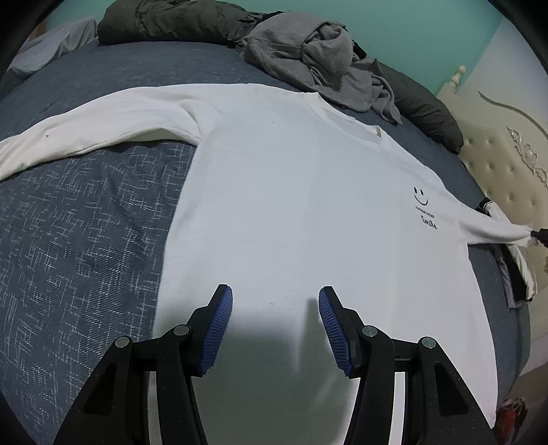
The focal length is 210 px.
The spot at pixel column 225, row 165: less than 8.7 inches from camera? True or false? True.
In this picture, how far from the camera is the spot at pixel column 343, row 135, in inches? Estimated at 12.2 inches.
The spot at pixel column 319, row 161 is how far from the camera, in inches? Roughly 9.1 inches from the viewpoint.
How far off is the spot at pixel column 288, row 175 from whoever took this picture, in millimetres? The spot at pixel column 288, row 175 sits about 198 millimetres away.
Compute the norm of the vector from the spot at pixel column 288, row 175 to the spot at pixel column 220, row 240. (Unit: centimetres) The distance is about 9.8 centimetres.
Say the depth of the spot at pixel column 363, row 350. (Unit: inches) 2.7 inches.
